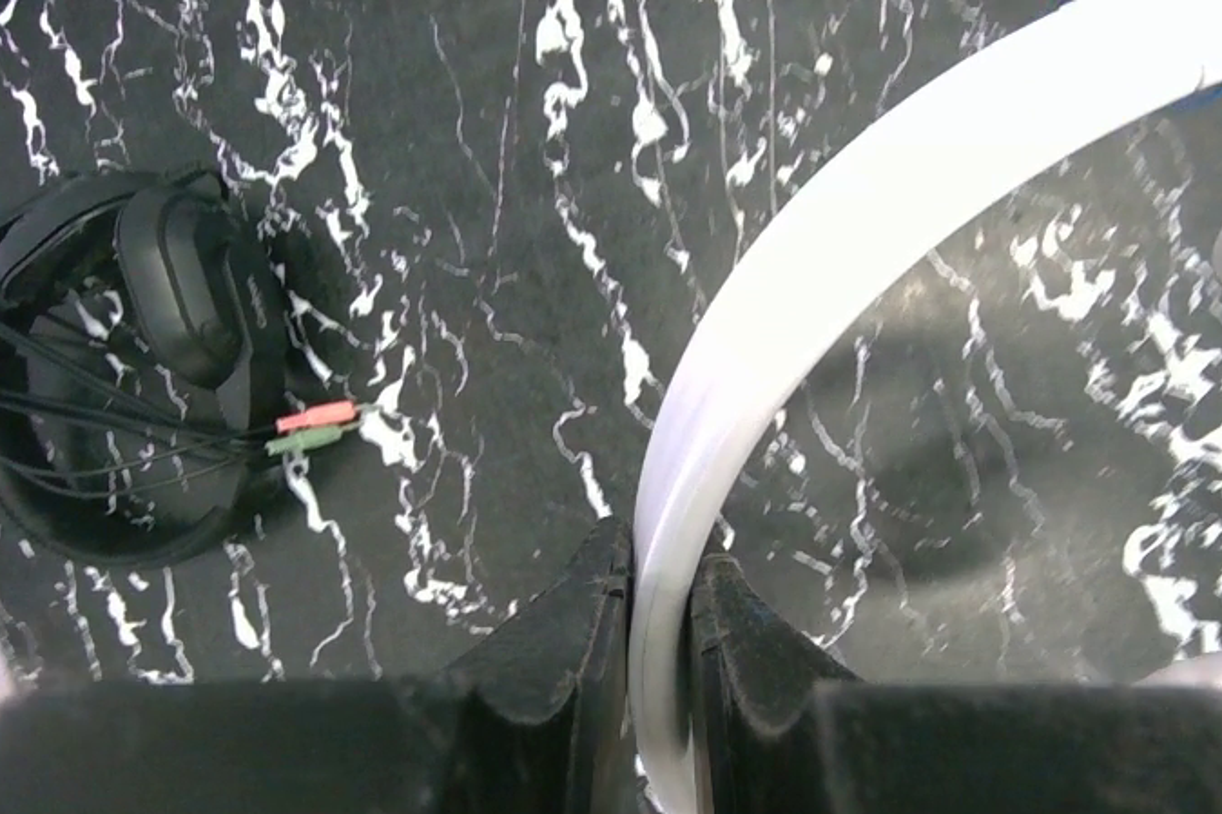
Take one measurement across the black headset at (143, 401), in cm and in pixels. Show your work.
True span ≈ 16.4 cm
Edges: (35, 197), (218, 541)
Apparent span = √((218 - 35)² + (541 - 197)²) = 390 px
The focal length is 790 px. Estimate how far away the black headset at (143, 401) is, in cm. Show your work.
Depth = focal length × true span / apparent span = 790 × 16.4 / 390 = 33.2 cm
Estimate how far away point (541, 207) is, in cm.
36.1
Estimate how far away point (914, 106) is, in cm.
9.1
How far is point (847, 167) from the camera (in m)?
0.093
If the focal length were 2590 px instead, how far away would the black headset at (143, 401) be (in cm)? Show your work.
Depth = focal length × true span / apparent span = 2590 × 16.4 / 390 = 108.9 cm
